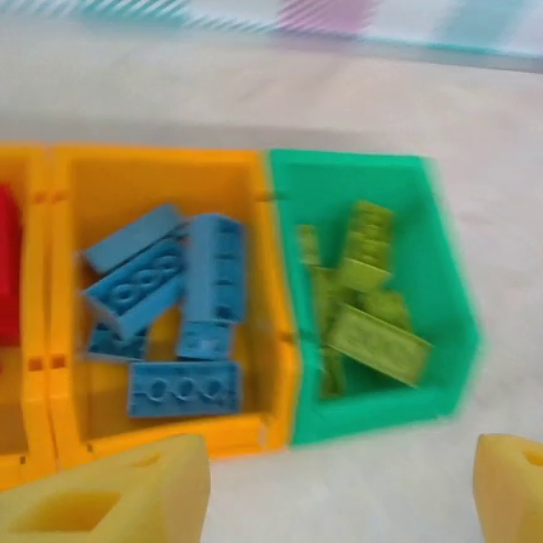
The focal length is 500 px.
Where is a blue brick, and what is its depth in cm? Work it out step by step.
Pixel: (168, 387)
Edges: (129, 389), (240, 389)
Size in pixels = 240 - 129 = 111 px
True size: about 6.4 cm
Depth = focal length * true size / size in pixels = 500 * 6.4 / 111 = 28.8 cm
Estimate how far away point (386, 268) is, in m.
0.35
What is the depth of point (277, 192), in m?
0.31
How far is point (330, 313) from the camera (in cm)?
35.5
